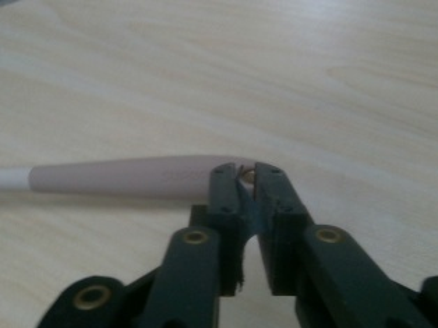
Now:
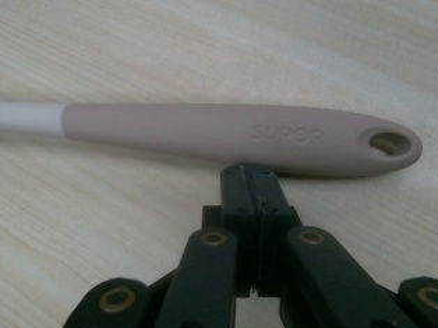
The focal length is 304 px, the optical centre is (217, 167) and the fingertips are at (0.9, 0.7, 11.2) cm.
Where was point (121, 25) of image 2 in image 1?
[84, 110]
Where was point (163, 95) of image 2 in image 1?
[110, 153]
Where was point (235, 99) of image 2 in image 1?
[160, 152]
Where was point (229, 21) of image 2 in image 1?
[157, 104]
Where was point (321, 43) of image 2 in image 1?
[214, 113]
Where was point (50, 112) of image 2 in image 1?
[20, 173]
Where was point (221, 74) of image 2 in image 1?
[151, 137]
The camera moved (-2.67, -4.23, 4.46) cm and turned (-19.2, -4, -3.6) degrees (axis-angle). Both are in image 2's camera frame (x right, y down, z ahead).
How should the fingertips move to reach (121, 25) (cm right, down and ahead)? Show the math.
Same point in image 1: (84, 110)
Lens distortion: small
Corrected for the turn = (84, 110) rotated by (19.2, 4, 3.6) degrees = (100, -13)
Parallax in y = -13 − 25 = -38 px
Pixels from centre = -13 − 167 = -180 px
Depth = (focal length × move down − pixels from centre × move ahead) / parallax = (304 × (-4.23) − (-180) × 4.46) / (-38) = (-1285.92 − (-802.8)) / (-38) = -483.12 / (-38) = 12.7 cm
Right of the camera = (x − centre x) × depth / focal length = (121 − 217) × 12.7 / 304 = -4.0 cm
Down from the camera = (y − centre y) × depth / focal length = (25 − 167) × 12.7 / 304 = -5.9 cm
From the fingertips = (right, down, depth) − fingertips = (-4.0, -5.9, 12.7) − (0.9, 0.7, 11.2) = (-4.9, -6.6, 1.5) cm
Between the fingers? no
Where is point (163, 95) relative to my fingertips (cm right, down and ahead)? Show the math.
Same point in image 1: (110, 153)
Lens distortion: small
Corrected for the turn = (110, 153) rotated by (19.2, 4, 3.6) degrees = (131, 40)
Parallax in y = 40 − 95 = -55 px
Pixels from centre = 40 − 167 = -127 px
Depth = (focal length × move down − pixels from centre × move ahead) / parallax = (304 × (-4.23) − (-127) × 4.46) / (-55) = (-1285.92 − (-566.42)) / (-55) = -719.5 / (-55) = 13.1 cm
Right of the camera = (x − centre x) × depth / focal length = (163 − 217) × 13.1 / 304 = -2.3 cm
Down from the camera = (y − centre y) × depth / focal length = (95 − 167) × 13.1 / 304 = -3.1 cm
From the fingertips = (right, down, depth) − fingertips = (-2.3, -3.1, 13.1) − (0.9, 0.7, 11.2) = (-3.2, -3.8, 1.9) cm
Between the fingers? no
